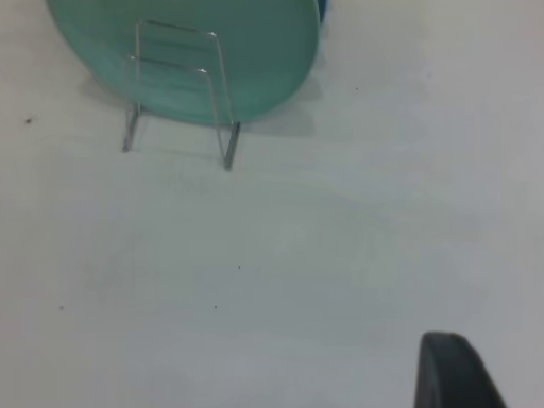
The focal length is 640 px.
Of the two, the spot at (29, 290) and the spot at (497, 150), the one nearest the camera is the spot at (29, 290).
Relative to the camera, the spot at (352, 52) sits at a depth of 599 mm.
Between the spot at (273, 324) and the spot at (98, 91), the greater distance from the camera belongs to the spot at (98, 91).
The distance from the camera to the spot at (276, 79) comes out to 499 mm.
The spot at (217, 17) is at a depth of 474 mm.
